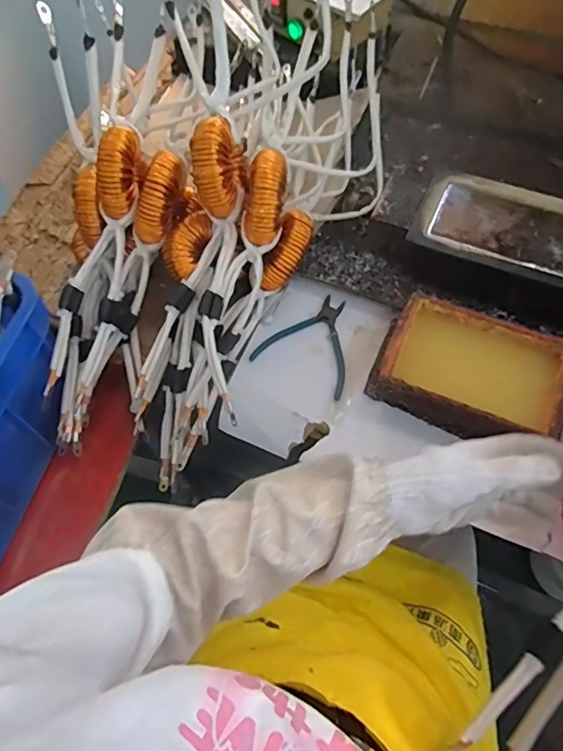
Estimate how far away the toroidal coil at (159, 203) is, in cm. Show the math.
Edges: (173, 153), (147, 244)
True span: about 12.0 cm
Apparent span = sqrt((173 - 147)^2 + (244 - 153)^2) = 95 px
Focal length: about 530 px
Distance from the camera = focal length * true span / apparent span = 530 * 12.0 / 95 = 66.9 cm
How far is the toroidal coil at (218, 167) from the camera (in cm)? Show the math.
Edges: (214, 115), (222, 219)
True span: about 12.5 cm
Apparent span = sqrt((222 - 214)^2 + (219 - 115)^2) = 104 px
Distance from the camera = focal length * true span / apparent span = 530 * 12.5 / 104 = 63.7 cm
